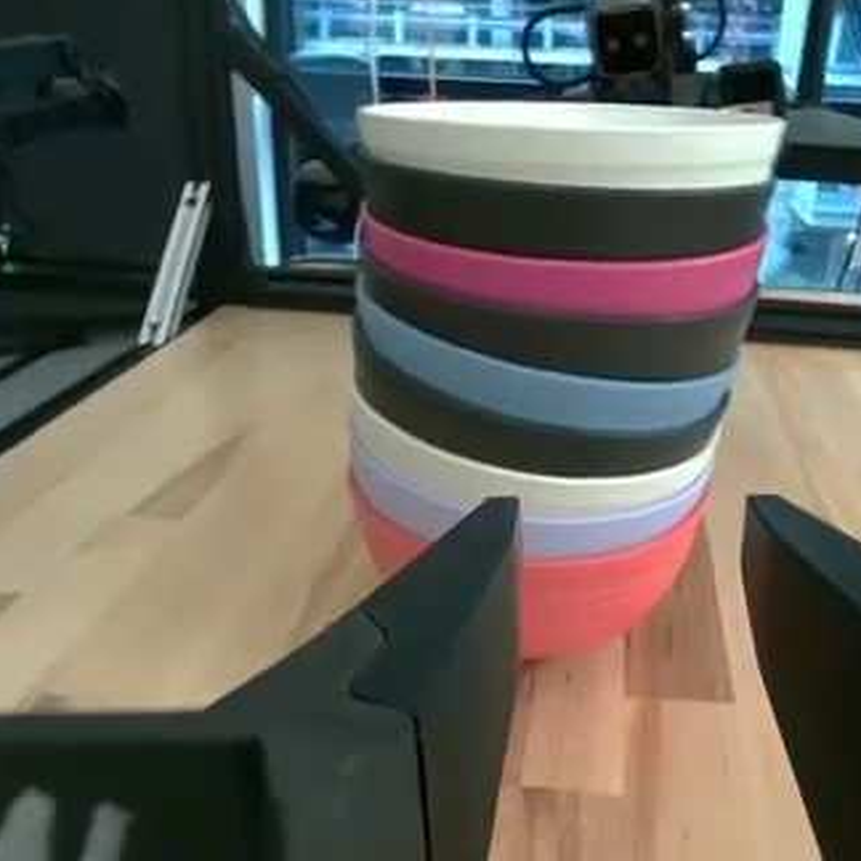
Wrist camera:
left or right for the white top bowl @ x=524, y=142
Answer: left
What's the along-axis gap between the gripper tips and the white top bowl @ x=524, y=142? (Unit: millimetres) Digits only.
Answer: 157
